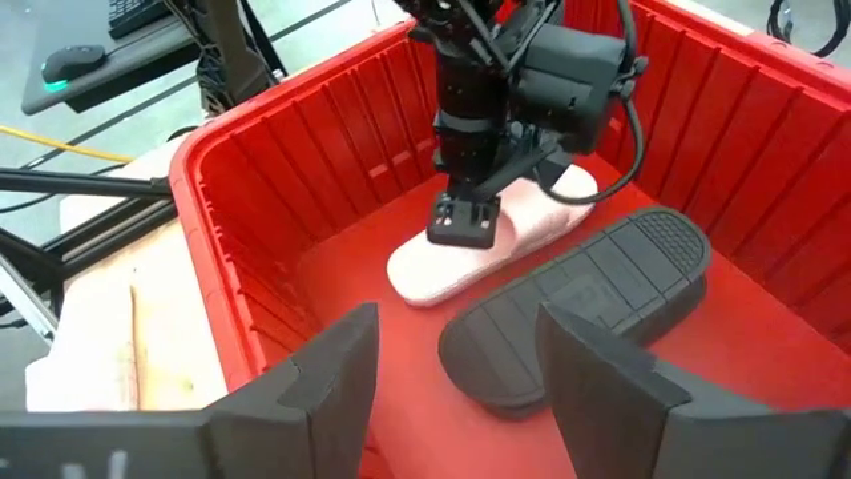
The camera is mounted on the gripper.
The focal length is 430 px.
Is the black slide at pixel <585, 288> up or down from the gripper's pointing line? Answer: Down
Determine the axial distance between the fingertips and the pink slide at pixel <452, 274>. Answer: 321 millimetres
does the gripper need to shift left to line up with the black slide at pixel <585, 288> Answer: No
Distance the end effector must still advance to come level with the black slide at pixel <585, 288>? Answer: 219 millimetres
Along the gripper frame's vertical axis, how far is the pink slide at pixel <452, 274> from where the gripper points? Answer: Down 138 millimetres
